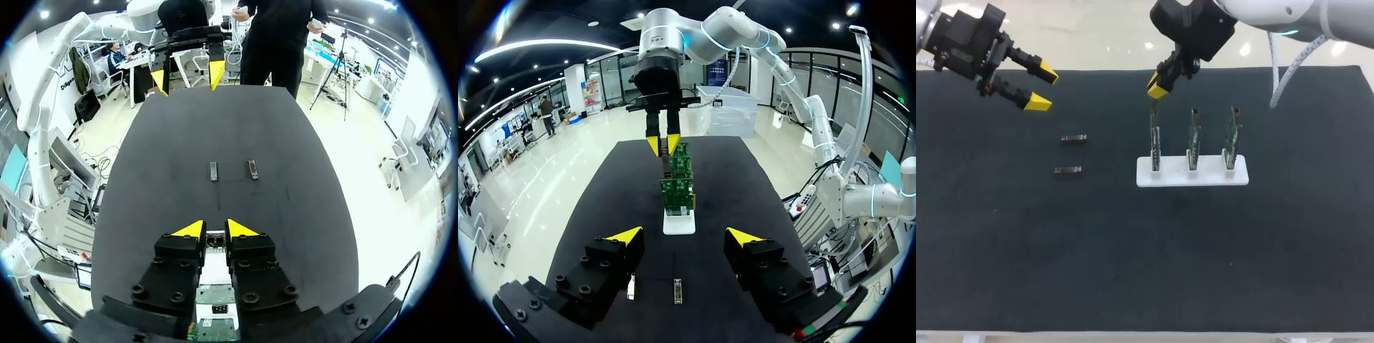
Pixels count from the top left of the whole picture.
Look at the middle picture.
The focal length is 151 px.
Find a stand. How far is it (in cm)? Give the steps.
Position in the image: (679, 224)
Edge pixels: (663, 221), (694, 221)
Apparent span = 694 - 663 = 31 px
Physical span ≈ 7.9 cm
Depth = focal length × physical span / apparent span = 151 × 7.9 / 31 = 38.5 cm
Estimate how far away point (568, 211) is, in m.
1.307
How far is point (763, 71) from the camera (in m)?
3.931
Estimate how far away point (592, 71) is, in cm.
396.7
